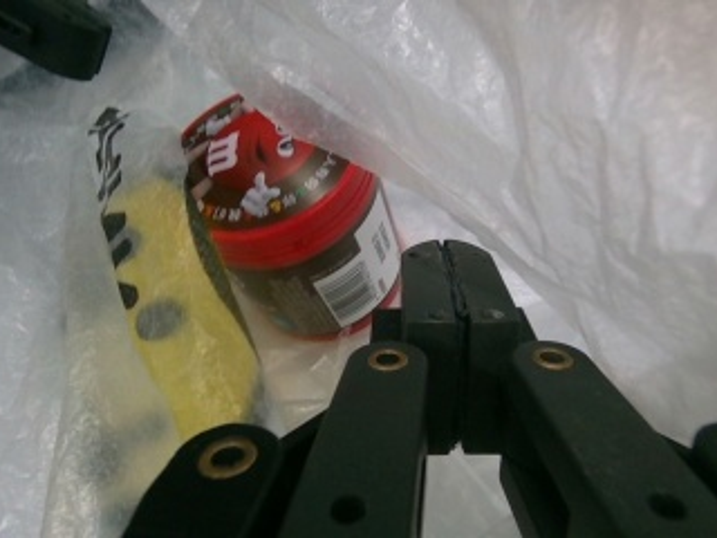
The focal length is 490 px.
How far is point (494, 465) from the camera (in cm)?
15.5
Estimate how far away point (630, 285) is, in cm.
18.8
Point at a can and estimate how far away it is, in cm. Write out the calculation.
Location: (290, 202)
Edge pixels: (218, 250), (373, 173)
Span in the image = √((373 - 218)² + (250 - 173)²) = 173 px
Actual span ≈ 5.0 cm
Distance = focal length · actual span / span in the image = 490 · 5.0 / 173 = 14.2 cm
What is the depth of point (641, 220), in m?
0.204
